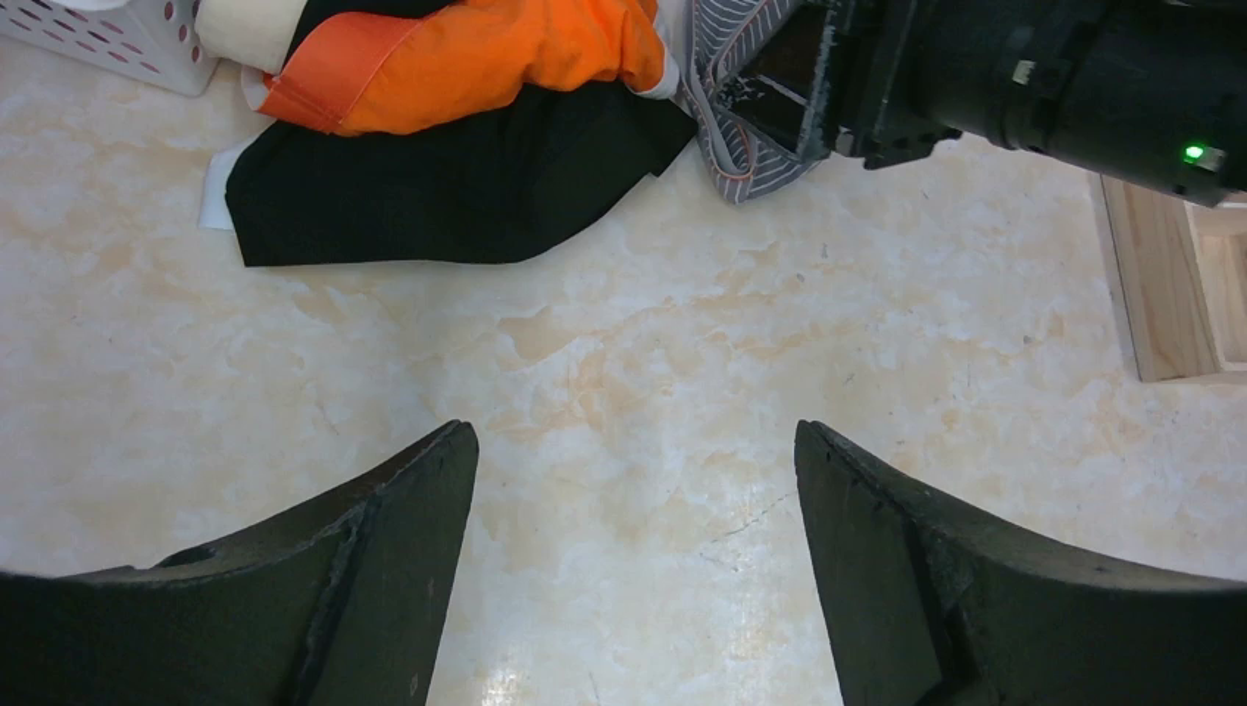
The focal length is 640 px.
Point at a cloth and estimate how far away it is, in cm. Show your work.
Location: (478, 190)
Edges: (233, 218), (680, 148)
Apparent span = √((680 - 233)² + (218 - 148)²) = 452 px
True span ≈ 24.1 cm
Depth = focal length × true span / apparent span = 640 × 24.1 / 452 = 34.1 cm
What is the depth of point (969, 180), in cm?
43.8
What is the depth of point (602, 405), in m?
0.352
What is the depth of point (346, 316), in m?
0.332
